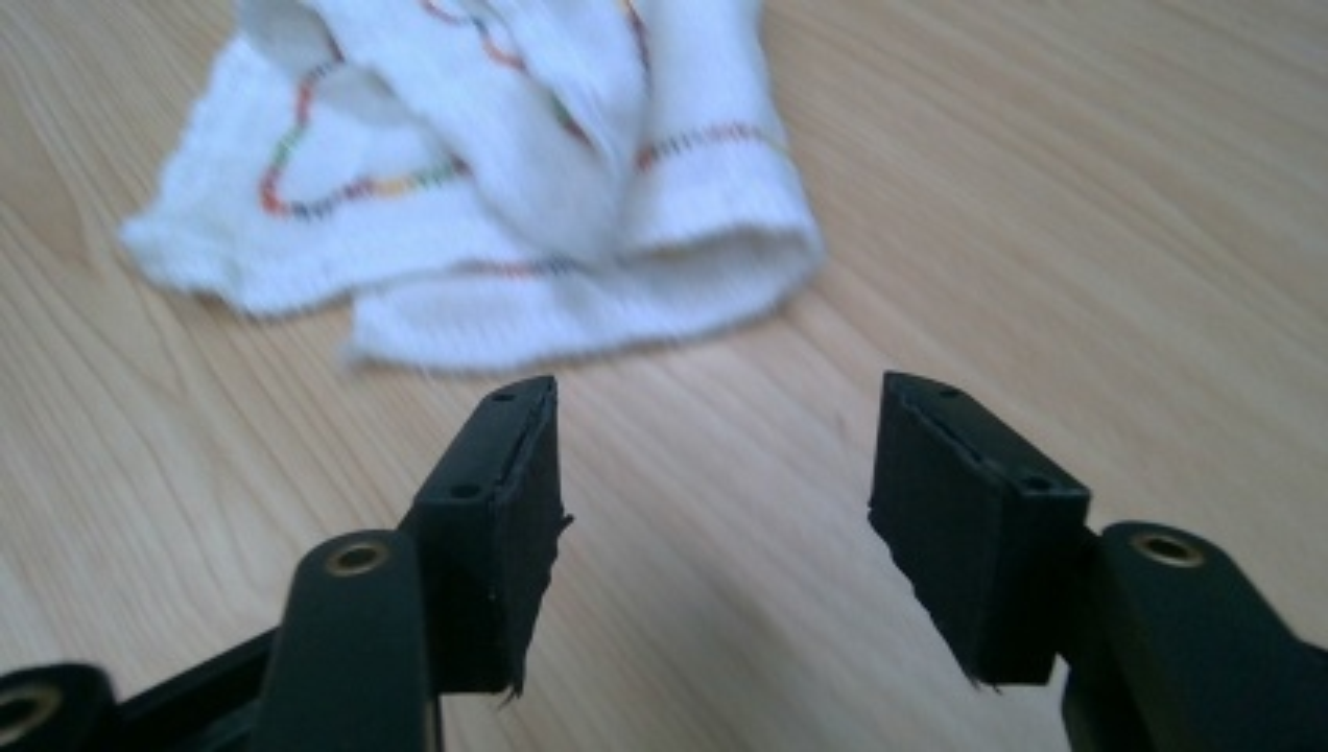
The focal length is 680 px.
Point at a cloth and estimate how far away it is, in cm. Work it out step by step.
Position in the image: (518, 189)
Edge pixels: (158, 186), (800, 186)
Size in pixels = 800 - 158 = 642 px
Actual size ≈ 16.5 cm
Distance = focal length × actual size / size in pixels = 680 × 16.5 / 642 = 17.5 cm
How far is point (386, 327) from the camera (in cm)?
15.8
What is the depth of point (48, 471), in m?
0.14
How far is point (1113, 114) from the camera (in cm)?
21.9
